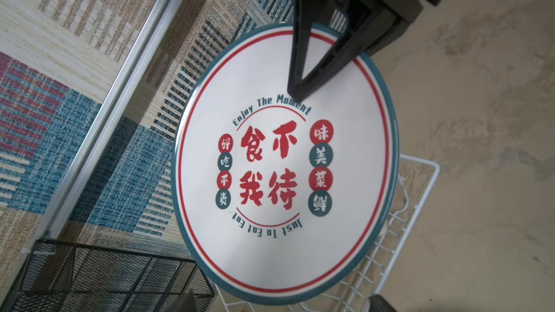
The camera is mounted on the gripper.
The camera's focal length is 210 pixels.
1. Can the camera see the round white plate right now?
Yes
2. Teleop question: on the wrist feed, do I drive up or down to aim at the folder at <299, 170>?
I don't see the folder anywhere in the frame.
